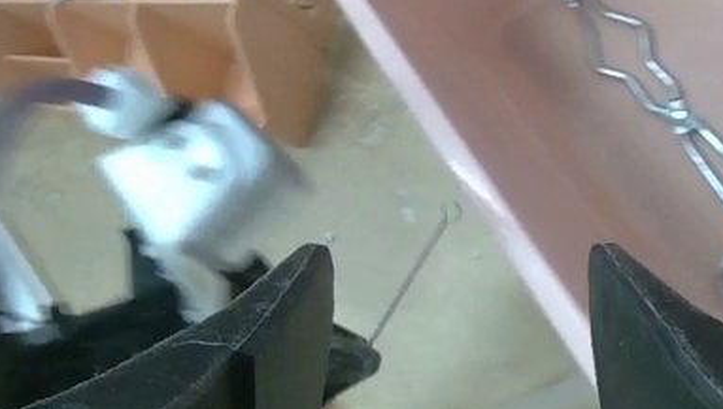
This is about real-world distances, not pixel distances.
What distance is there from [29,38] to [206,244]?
428 mm

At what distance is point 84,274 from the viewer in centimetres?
62.1

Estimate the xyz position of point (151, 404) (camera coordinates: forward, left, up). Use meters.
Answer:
(0.080, 0.019, -0.019)

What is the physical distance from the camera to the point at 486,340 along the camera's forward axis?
43.5 cm

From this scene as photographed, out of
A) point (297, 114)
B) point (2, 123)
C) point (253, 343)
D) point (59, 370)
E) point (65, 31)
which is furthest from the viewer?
point (2, 123)

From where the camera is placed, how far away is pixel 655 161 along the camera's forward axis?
1.307ft

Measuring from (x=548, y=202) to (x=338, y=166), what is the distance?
204 millimetres

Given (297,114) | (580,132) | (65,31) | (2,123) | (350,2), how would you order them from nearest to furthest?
(350,2) < (580,132) < (297,114) < (65,31) < (2,123)

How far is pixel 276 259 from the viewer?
1.720ft

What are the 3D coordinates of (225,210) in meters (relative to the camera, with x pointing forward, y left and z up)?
(0.262, 0.041, -0.002)

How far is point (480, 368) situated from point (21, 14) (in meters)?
0.409

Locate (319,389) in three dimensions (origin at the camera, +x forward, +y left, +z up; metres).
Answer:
(0.137, 0.006, -0.030)

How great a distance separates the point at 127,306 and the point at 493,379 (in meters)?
0.203

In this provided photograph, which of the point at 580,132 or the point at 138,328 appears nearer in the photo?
the point at 138,328

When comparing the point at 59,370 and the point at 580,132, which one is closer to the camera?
the point at 59,370

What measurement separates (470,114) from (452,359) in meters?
0.164

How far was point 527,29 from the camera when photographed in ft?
1.483

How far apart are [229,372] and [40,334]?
0.221m

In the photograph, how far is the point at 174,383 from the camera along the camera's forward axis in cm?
8.8

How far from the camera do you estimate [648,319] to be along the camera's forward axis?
0.331 feet

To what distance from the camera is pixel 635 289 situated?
11.2cm

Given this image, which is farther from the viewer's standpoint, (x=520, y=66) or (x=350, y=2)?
(x=520, y=66)

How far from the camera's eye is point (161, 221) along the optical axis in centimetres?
26.2
